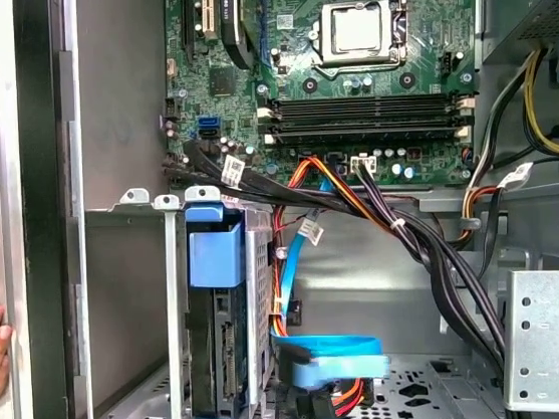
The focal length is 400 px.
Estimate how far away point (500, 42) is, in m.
0.274
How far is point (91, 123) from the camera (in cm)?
23.1
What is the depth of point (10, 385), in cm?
38.5
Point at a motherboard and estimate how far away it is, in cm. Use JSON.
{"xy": [277, 82], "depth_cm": 31.7}
